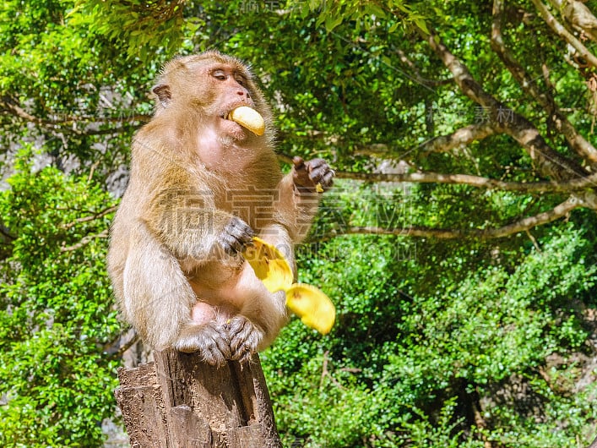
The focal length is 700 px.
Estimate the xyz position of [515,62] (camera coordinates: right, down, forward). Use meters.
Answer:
(2.22, -1.66, 7.19)

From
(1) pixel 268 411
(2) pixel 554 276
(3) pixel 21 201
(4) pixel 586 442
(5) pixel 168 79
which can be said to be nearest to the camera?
(1) pixel 268 411

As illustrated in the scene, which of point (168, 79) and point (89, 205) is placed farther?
point (89, 205)

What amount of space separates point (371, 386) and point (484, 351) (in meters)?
1.81

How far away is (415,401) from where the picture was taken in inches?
364

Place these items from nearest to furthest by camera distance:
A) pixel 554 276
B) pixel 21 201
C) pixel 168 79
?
pixel 168 79
pixel 21 201
pixel 554 276

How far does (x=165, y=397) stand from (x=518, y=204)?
7411mm

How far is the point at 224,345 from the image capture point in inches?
132

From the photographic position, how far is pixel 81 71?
6.78 metres

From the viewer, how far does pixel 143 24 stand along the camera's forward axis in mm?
5141

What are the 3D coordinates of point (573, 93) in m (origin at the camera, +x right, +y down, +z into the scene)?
(3.82, -1.81, 9.74)

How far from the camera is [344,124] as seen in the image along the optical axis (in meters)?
7.11

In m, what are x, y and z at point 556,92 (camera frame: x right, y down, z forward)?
(3.34, -1.70, 9.08)

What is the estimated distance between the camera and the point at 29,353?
6010 millimetres

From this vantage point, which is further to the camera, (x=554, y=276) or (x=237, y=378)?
(x=554, y=276)

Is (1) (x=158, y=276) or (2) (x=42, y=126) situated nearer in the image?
(1) (x=158, y=276)

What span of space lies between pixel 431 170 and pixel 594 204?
186 cm

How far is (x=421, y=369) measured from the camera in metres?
8.82

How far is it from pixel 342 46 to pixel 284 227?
3.15 meters

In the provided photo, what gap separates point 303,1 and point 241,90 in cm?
96

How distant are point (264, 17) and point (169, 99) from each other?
2825 millimetres

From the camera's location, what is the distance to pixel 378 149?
7168 mm

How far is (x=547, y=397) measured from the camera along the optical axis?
9260mm
